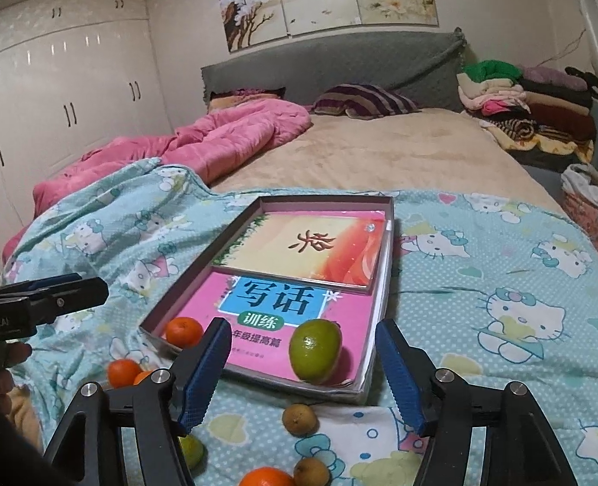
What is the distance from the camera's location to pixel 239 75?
1.905 m

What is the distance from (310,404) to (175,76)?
10.184ft

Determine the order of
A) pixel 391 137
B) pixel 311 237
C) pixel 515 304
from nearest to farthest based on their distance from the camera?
pixel 515 304, pixel 311 237, pixel 391 137

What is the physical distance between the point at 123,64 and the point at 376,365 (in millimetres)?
3118

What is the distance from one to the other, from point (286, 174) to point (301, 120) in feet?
2.224

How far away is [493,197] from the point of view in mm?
371

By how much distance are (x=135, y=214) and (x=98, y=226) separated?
8.3cm

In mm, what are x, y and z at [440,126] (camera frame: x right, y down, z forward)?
(596, -501, 943)

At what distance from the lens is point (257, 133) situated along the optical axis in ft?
2.899

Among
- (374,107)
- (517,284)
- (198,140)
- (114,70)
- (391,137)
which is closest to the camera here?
(517,284)

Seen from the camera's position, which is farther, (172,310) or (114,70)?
(114,70)

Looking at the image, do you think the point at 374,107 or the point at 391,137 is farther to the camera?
the point at 374,107

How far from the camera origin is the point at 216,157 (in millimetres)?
683

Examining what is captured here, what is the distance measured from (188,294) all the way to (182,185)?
35.3cm

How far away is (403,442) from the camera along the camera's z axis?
127 millimetres

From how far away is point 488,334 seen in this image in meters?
0.174

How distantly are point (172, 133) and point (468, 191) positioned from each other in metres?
3.062

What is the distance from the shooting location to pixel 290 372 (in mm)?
204

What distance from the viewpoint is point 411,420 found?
0.064 m

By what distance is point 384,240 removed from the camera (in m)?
0.322

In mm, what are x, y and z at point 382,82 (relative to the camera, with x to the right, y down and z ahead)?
(576, -1136, 1577)

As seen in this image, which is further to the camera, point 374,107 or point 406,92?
point 406,92

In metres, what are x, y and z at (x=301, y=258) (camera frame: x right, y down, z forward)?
(0.003, 0.019, 0.320)
